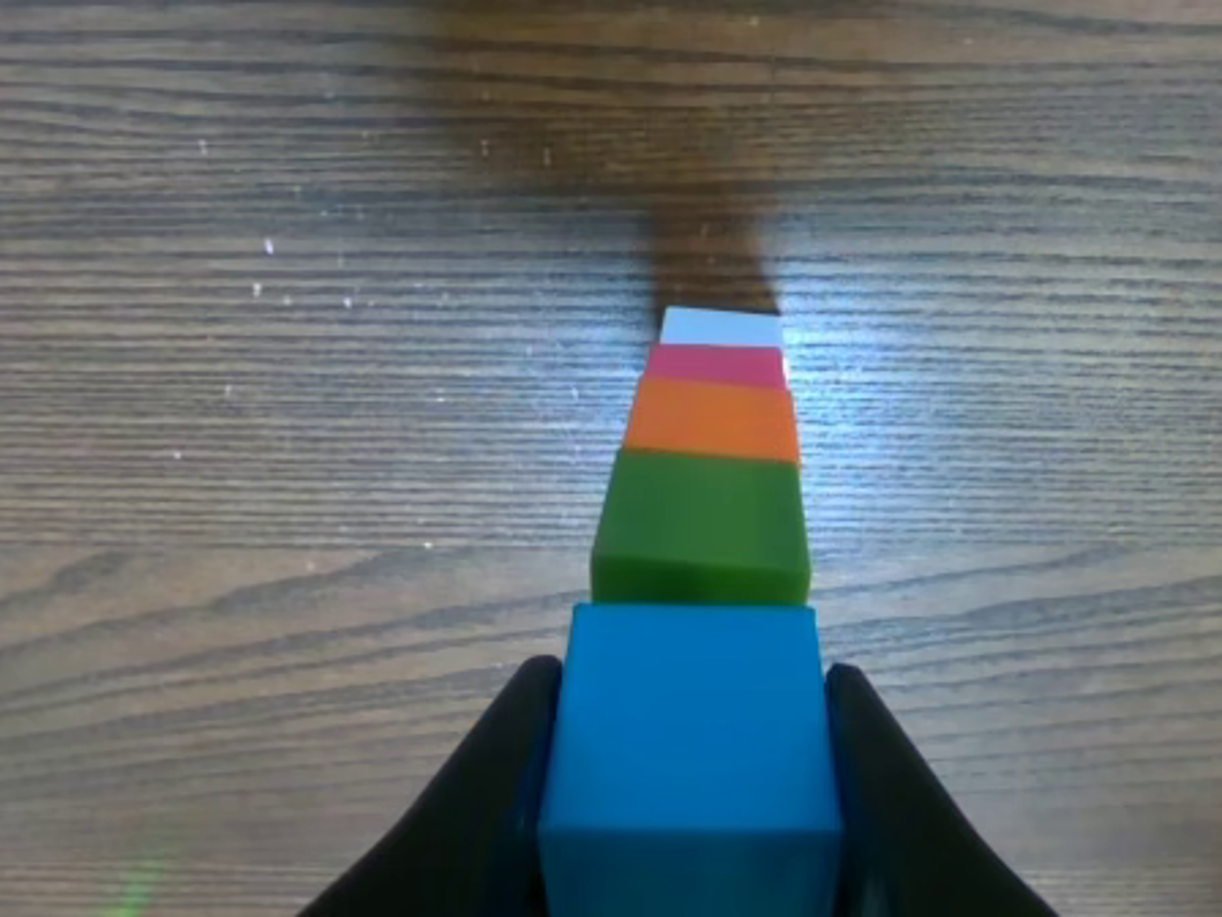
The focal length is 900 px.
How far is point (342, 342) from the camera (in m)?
0.203
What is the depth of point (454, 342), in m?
0.202
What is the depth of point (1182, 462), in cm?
20.9
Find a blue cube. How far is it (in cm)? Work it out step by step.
Location: (691, 803)
Edge pixels: (552, 760), (830, 760)
Span in the image = 830 - 552 = 278 px
True span ≈ 2.4 cm
Depth = focal length × true span / span in the image = 900 × 2.4 / 278 = 7.8 cm
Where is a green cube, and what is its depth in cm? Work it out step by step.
Location: (702, 539)
Edge pixels: (601, 526), (803, 529)
Span in the image = √((803 - 601)² + (529 - 526)²) = 202 px
True span ≈ 2.5 cm
Depth = focal length × true span / span in the image = 900 × 2.5 / 202 = 11.1 cm
